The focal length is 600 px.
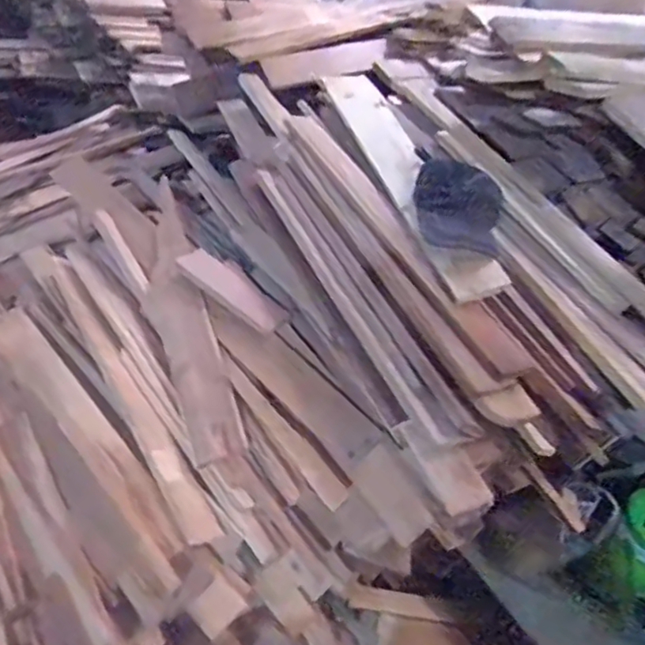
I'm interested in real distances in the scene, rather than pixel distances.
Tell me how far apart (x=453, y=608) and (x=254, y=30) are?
4.862ft

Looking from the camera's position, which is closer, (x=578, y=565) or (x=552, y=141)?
(x=578, y=565)

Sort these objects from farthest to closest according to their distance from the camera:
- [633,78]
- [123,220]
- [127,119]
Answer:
[127,119] > [123,220] > [633,78]

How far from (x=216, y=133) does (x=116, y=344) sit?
744 millimetres

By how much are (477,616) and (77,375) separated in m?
0.927

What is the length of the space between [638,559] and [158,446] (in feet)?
2.859

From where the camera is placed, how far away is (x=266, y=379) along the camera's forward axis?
1.131 metres

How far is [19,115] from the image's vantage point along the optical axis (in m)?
2.497

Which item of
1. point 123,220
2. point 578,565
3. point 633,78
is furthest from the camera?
point 123,220

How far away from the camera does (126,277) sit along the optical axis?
1298 millimetres

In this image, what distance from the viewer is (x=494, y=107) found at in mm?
1356

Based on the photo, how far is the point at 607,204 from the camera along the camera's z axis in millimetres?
1138

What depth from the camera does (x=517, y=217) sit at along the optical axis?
1165mm

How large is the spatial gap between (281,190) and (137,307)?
15.41 inches

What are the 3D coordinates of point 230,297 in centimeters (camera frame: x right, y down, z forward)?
(-18.2, -4.9, 118.6)

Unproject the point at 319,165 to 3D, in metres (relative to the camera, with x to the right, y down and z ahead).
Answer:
(-0.005, -0.311, 1.190)

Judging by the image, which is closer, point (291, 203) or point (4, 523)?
point (4, 523)

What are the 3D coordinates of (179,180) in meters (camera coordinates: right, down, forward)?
(-0.478, -0.472, 1.997)

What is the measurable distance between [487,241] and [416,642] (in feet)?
2.671

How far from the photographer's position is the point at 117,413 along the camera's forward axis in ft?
3.693

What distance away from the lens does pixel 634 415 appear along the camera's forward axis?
1010 millimetres

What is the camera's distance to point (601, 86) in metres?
1.119

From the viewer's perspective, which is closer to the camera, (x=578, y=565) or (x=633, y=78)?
(x=578, y=565)
